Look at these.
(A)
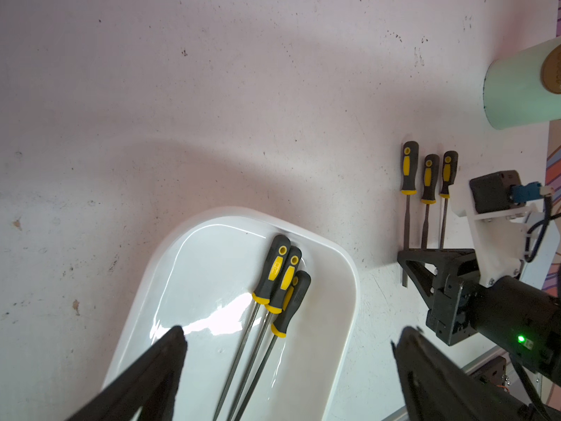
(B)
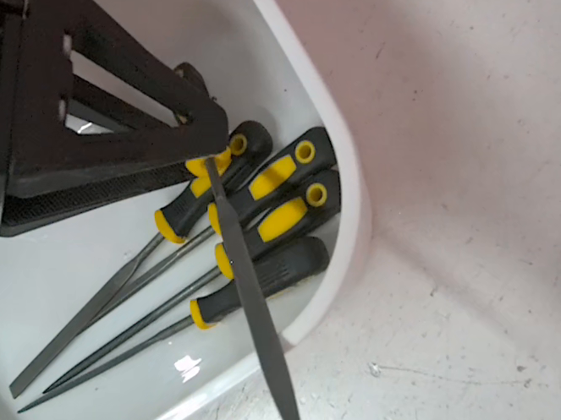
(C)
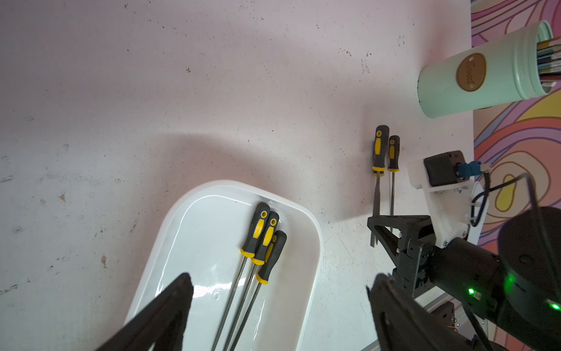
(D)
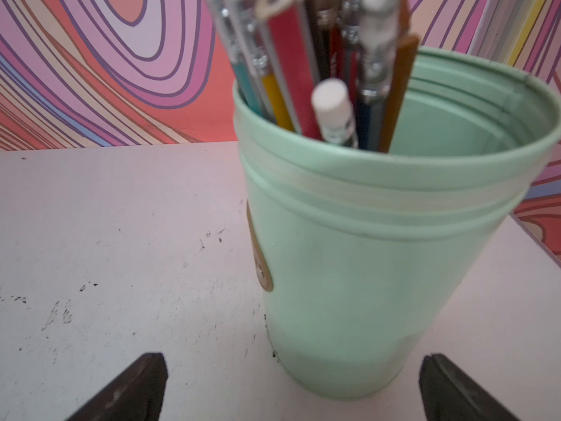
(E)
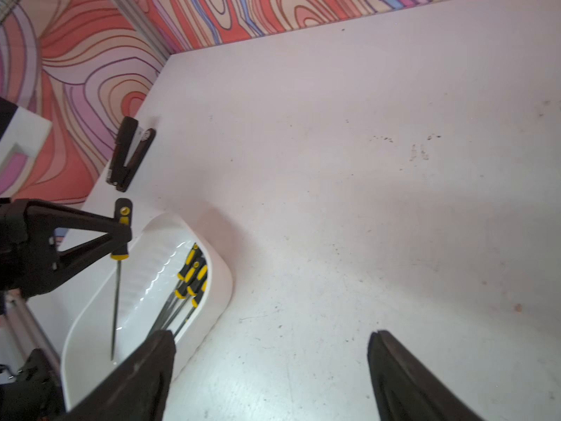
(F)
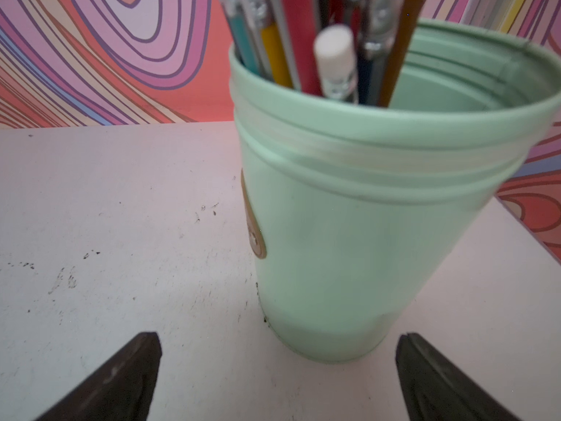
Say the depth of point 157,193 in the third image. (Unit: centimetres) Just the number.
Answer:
20.8
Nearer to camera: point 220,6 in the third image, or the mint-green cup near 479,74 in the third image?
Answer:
point 220,6 in the third image
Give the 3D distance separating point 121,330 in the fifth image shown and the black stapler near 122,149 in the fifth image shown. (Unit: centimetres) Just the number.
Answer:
35.5
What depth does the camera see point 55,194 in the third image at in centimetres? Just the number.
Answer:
17.4
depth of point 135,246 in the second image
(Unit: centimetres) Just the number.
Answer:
27.1
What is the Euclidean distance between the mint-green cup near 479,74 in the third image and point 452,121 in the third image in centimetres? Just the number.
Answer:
17.8
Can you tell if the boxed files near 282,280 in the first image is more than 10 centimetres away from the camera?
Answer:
Yep.
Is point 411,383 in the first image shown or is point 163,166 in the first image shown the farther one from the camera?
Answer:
point 163,166 in the first image shown
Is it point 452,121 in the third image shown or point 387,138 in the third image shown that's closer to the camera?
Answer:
point 387,138 in the third image shown
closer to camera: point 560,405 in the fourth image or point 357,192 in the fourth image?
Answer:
point 357,192 in the fourth image
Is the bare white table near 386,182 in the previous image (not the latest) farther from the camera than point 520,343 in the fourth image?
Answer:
Yep.
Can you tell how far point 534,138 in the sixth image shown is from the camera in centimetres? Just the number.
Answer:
6.3
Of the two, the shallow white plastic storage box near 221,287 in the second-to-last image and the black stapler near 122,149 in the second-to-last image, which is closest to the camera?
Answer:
shallow white plastic storage box
